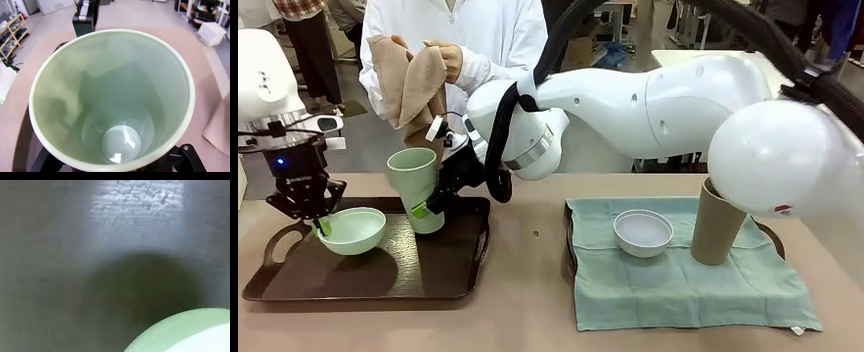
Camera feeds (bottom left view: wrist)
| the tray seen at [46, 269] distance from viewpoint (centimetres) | 17.2 |
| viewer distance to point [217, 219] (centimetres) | 19.0 |
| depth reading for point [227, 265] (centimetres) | 20.5 |
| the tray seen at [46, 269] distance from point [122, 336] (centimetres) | 6.8 |
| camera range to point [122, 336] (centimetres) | 20.4 |
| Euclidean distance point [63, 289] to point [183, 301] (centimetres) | 7.8 |
